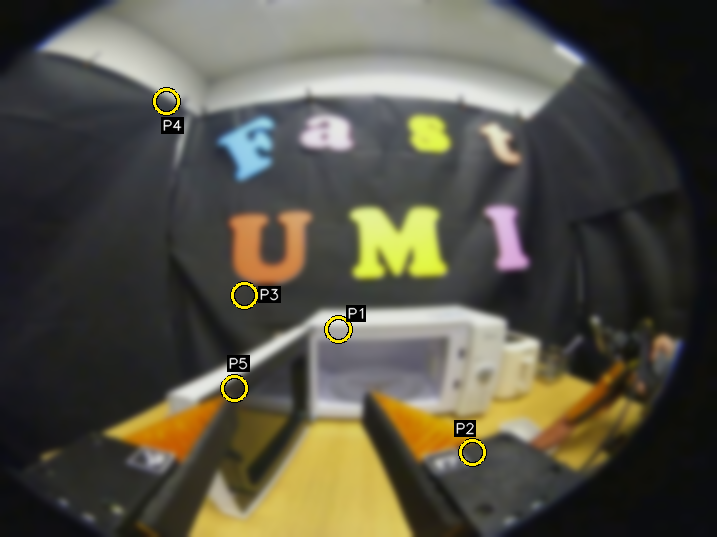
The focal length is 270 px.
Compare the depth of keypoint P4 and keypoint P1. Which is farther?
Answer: keypoint P4
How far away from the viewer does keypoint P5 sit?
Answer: 7.3 inches
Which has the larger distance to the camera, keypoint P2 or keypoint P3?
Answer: keypoint P3
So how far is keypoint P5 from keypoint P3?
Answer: 28.2 inches
